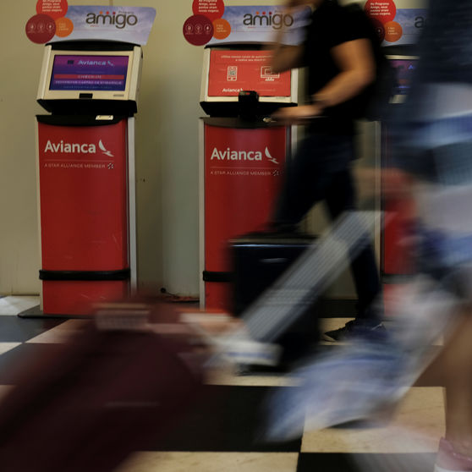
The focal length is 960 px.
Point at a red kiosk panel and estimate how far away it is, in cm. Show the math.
Position in the image: (82, 211)
Opposite edges: (82, 313), (84, 127)
Size in pixels = √((84 - 82)² + (313 - 127)²) = 186 px
Real size ≈ 96.0 cm
Distance from the camera = focal length · real size / size in pixels = 960 · 96.0 / 186 = 495.5 cm
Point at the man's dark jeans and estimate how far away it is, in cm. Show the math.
Position in the image: (339, 198)
Opposite edges: (305, 139), (375, 320)
Size in pixels = √((375 - 305)² + (320 - 139)²) = 194 px
Real size ≈ 74.0 cm
Distance from the camera = focal length · real size / size in pixels = 960 · 74.0 / 194 = 366.2 cm
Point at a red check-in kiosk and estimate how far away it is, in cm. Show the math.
Position in the image: (87, 175)
Opposite edges: (82, 315), (90, 43)
Size in pixels = √((90 - 82)² + (315 - 43)²) = 272 px
Real size ≈ 140.2 cm
Distance from the camera = focal length · real size / size in pixels = 960 · 140.2 / 272 = 494.8 cm
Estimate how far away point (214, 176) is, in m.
4.98
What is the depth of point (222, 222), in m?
4.99
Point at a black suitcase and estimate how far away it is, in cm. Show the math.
Position in the image: (262, 275)
Opposite edges: (254, 233), (299, 358)
Size in pixels = √((299 - 254)² + (358 - 233)²) = 133 px
Real size ≈ 49.6 cm
Distance from the camera = focal length · real size / size in pixels = 960 · 49.6 / 133 = 358.0 cm
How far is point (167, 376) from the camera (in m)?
2.06
